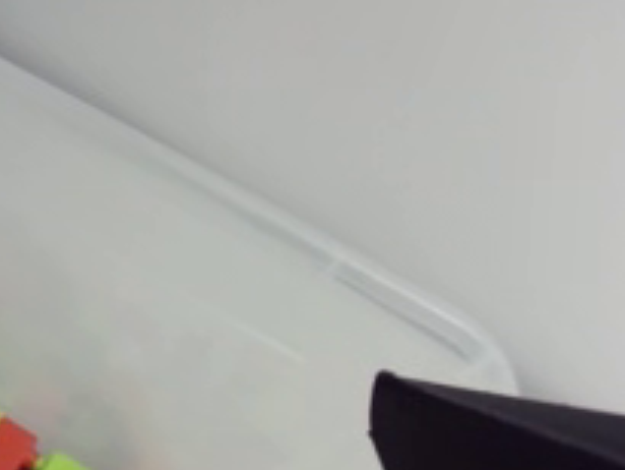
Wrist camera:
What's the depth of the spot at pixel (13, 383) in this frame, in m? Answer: 0.275 metres
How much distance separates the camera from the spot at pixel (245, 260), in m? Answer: 0.224 metres
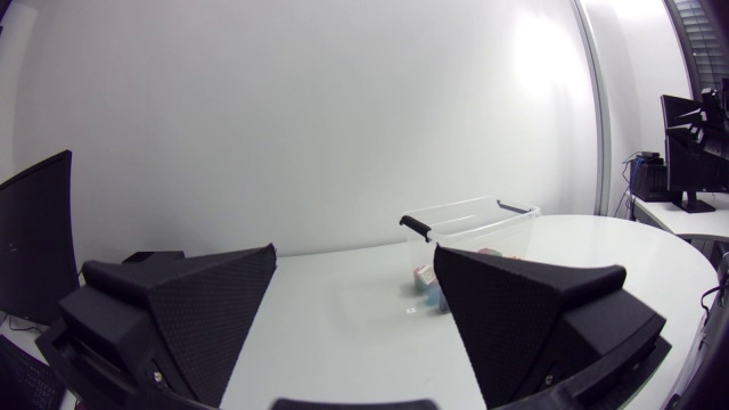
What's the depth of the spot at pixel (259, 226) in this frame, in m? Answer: 0.802 metres
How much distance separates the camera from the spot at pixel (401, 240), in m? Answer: 0.864 metres
